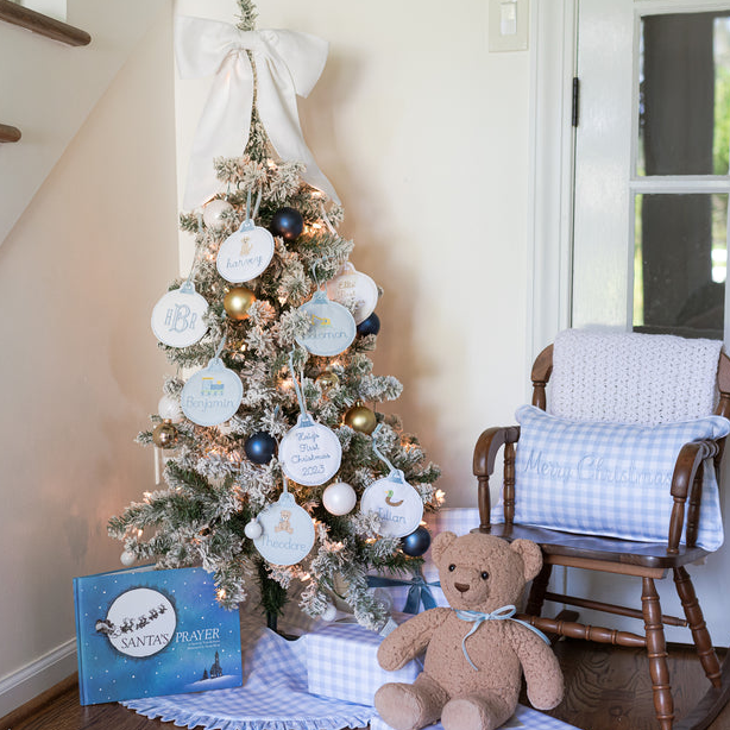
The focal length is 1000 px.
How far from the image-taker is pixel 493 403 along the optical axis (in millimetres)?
2509

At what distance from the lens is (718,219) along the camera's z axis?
7.65 feet

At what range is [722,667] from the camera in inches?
84.7

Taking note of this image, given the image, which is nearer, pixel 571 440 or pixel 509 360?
pixel 571 440

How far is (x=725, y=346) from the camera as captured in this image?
2331 millimetres

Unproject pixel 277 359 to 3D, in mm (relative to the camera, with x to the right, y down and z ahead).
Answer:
(-180, -11, 2059)

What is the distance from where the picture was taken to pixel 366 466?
2.10 metres

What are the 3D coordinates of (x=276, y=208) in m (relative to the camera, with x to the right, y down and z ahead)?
(-0.19, -0.34, 2.18)

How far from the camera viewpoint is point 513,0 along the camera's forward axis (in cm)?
241

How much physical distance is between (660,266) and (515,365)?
420 mm

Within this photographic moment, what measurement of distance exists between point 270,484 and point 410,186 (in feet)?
2.99

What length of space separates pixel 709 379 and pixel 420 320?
29.8 inches

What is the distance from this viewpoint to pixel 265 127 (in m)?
2.27

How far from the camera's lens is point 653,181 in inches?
93.0

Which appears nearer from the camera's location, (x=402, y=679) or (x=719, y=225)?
(x=402, y=679)

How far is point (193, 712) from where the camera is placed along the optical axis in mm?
1950

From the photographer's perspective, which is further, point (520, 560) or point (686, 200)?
point (686, 200)

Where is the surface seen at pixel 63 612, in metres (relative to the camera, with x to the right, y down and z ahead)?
(-0.66, 0.54, 2.17)

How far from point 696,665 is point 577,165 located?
1201 millimetres

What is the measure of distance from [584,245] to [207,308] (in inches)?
37.1

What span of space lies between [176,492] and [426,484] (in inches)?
20.8
